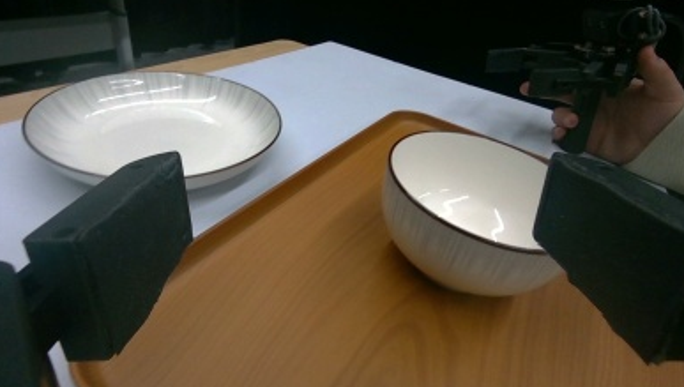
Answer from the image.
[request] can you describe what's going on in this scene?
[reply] two dark gripper jaws are reaching in over a table where a deep white bowl sits on a brown tray. a wide, shallow white dish with a dark rim is on the white surface to the left. someone's hand is holding a black device in the upper right, and the background is mostly dark.
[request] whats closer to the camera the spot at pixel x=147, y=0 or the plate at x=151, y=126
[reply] The plate at x=151, y=126.
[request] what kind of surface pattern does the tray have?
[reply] the tray has a brown wood-grain pattern.
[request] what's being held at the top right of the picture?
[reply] it's a black hand-held gripper-like device, gripped by someone's hand.
